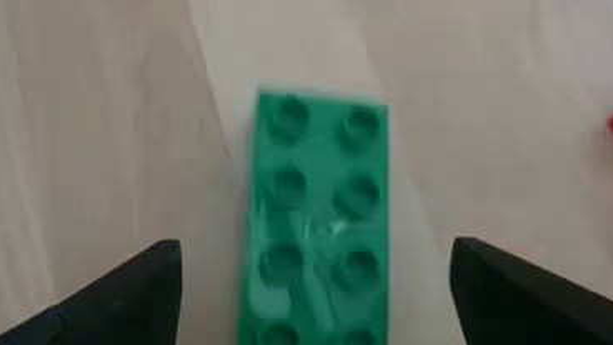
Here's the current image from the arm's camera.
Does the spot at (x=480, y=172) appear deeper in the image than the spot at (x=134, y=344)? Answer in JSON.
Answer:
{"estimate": true}
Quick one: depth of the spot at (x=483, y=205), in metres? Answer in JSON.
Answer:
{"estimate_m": 0.139}
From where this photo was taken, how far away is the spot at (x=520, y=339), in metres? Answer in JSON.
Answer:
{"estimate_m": 0.085}
